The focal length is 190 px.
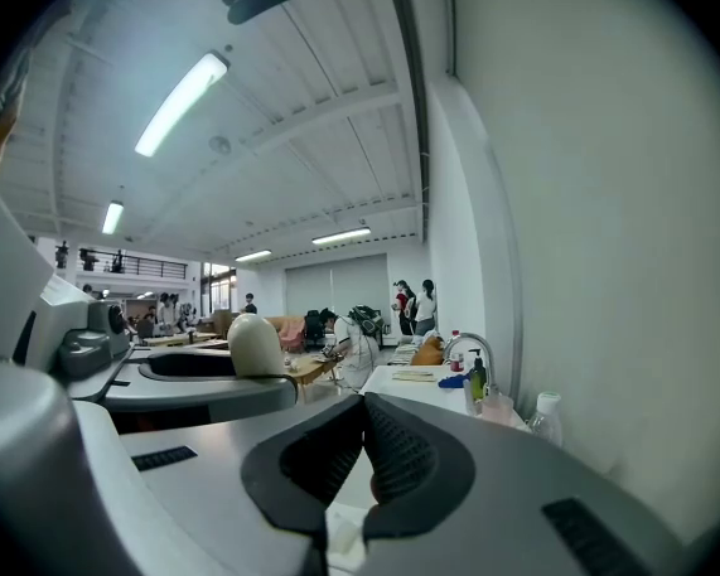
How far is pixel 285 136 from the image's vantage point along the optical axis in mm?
1595

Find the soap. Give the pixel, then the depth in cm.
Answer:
[478, 381], 50.3 cm

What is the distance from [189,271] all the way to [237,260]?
1.406 metres

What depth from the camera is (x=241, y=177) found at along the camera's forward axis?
89.81 inches

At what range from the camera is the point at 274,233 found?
3.959m

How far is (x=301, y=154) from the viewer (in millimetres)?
2129

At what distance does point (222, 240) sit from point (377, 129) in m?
4.137

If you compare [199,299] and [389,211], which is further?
[199,299]

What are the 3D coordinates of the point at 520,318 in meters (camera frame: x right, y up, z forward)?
(0.637, -0.114, 0.617)

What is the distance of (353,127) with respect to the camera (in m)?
1.828

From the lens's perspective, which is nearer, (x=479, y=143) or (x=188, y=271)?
(x=479, y=143)

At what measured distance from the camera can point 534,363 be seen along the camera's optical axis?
509mm

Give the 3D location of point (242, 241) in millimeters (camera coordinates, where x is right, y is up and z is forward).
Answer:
(-2828, 1149, 4159)

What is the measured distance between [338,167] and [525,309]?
275.9 cm

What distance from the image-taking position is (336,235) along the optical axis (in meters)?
3.745

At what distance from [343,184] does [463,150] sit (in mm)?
2428

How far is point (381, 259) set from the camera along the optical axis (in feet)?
14.977

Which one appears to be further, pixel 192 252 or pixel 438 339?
pixel 192 252
